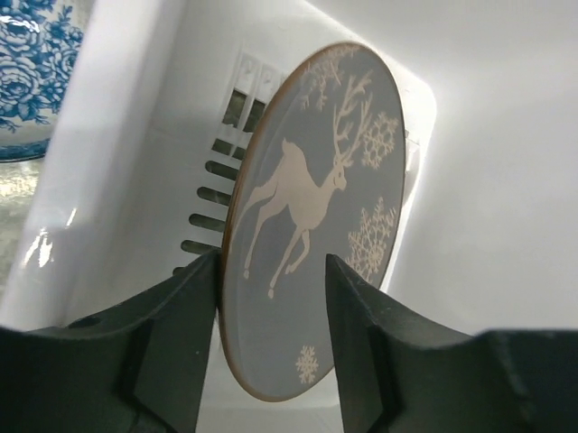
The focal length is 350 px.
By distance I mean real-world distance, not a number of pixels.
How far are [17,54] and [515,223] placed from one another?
12.87 inches

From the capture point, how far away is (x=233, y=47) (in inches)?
9.07

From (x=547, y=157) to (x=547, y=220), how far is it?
0.044 meters

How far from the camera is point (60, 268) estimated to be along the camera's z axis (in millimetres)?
85

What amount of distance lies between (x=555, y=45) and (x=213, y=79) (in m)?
0.227

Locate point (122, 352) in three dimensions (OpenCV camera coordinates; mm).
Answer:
(-29, 24, 62)

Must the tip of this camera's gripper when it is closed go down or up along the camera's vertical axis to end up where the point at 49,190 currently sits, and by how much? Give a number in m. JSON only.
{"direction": "up", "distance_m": 0.024}

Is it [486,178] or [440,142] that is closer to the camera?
[486,178]

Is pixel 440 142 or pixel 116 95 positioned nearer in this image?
pixel 116 95

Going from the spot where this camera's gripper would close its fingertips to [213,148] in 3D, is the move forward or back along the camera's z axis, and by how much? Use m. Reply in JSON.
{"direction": "forward", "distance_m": 0.082}

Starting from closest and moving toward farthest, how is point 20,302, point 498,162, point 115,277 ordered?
point 20,302 < point 115,277 < point 498,162

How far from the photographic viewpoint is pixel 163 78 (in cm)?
21.1

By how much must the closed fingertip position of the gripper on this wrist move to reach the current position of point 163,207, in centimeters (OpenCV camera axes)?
(-7.2, -2.5, 7.2)

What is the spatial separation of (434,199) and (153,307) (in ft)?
0.908

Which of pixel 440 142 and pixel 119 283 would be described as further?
pixel 440 142

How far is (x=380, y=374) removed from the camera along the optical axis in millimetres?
62

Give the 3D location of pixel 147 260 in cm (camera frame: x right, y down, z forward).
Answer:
(-8.8, 2.6, 22.1)

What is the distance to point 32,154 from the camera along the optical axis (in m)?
0.177

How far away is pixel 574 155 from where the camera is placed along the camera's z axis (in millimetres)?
227

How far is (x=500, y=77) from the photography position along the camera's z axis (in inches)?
10.65

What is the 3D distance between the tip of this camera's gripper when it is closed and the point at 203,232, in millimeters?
100

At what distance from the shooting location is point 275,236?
14.6cm

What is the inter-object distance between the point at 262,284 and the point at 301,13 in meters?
0.206

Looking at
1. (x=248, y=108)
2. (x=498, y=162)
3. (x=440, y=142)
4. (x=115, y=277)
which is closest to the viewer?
(x=115, y=277)

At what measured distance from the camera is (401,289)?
0.311 meters

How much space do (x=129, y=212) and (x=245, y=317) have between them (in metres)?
0.113

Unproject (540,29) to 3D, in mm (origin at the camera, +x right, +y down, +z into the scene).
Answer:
(163, -122, 226)
